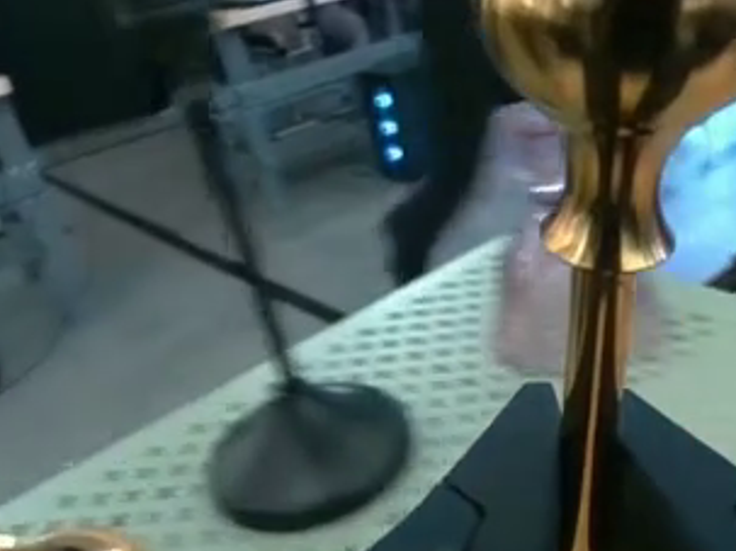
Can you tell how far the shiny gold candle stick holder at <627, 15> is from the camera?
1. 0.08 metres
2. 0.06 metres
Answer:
2
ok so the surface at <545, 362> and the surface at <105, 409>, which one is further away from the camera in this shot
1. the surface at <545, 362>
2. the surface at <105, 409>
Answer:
2
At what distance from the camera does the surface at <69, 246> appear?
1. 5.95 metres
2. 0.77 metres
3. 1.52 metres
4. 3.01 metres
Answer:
4
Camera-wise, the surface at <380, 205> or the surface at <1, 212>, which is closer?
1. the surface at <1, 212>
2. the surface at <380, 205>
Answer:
1
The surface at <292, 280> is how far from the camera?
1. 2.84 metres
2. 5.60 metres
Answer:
1
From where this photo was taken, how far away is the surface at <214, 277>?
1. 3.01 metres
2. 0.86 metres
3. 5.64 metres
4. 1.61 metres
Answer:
1
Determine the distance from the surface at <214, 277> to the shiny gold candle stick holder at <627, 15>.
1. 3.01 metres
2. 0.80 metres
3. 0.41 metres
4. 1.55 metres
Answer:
1
